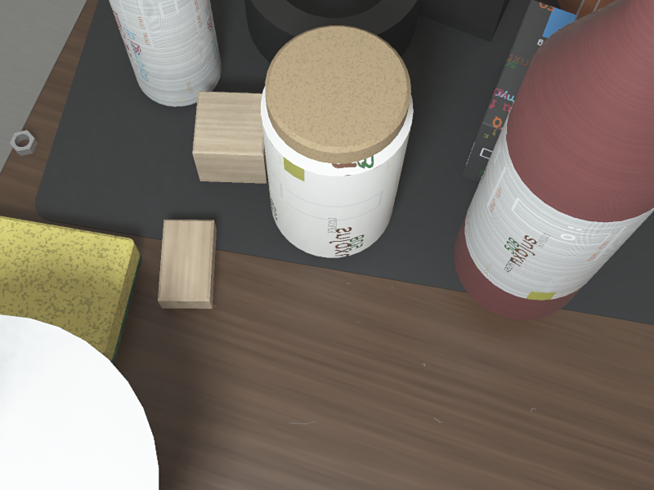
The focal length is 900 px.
**Which one is more distant from the lens: the jar at (335, 137) or the nut at (21, 137)?**
the nut

**The spot at (4, 417) vs the cube at (230, 138): is the first one nearer the camera?**
yes

**Give me the depth of the block at (187, 264).**
around 50 cm

**How far does the jar at (335, 137) sit from the cube at (230, 138)?**
around 12 cm

